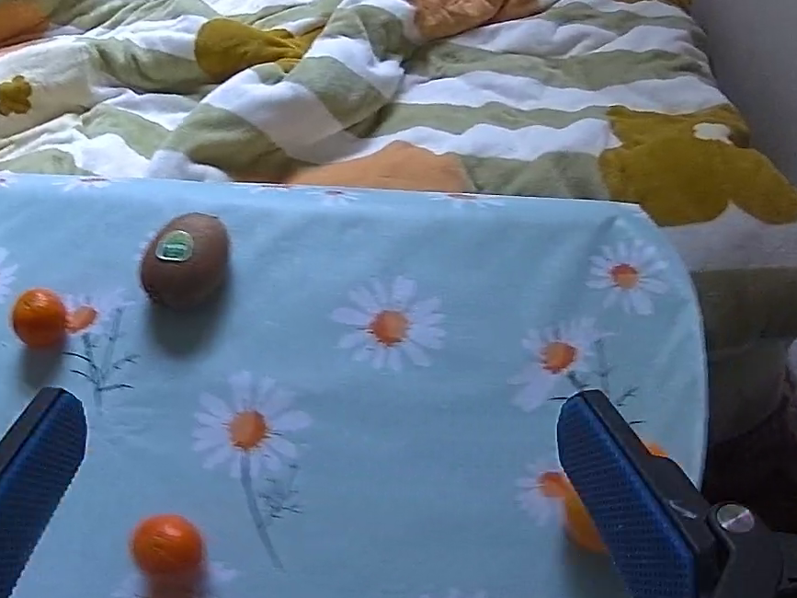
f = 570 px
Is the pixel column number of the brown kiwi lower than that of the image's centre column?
Yes
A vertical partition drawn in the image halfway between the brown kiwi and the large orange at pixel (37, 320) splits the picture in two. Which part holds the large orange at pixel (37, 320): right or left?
Left
